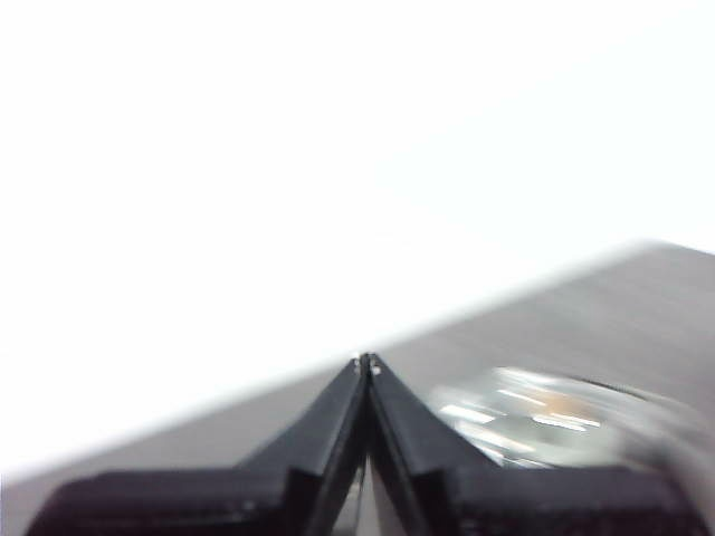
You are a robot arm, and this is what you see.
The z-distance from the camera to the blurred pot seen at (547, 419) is 39 centimetres.
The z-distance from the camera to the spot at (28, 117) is 61 centimetres.
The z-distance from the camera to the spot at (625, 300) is 89 centimetres.
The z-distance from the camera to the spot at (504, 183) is 93 centimetres.
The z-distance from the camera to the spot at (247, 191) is 75 centimetres.
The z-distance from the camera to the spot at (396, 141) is 82 centimetres.
